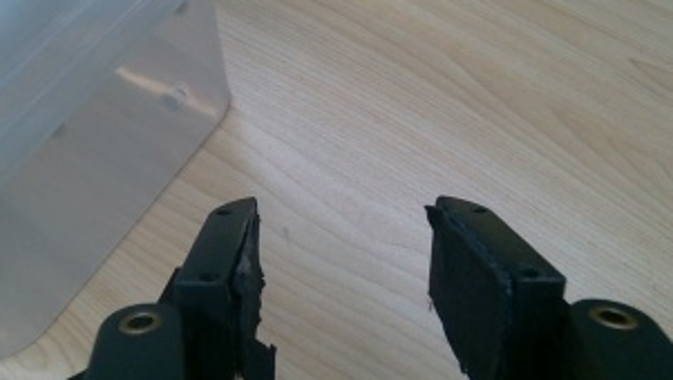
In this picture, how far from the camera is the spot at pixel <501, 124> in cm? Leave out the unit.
26
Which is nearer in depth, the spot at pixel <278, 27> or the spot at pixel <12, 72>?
spot at pixel <12, 72>
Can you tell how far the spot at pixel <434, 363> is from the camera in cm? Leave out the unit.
20
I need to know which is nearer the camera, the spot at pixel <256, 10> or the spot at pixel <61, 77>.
spot at pixel <61, 77>
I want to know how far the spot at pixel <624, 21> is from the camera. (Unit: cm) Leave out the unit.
29
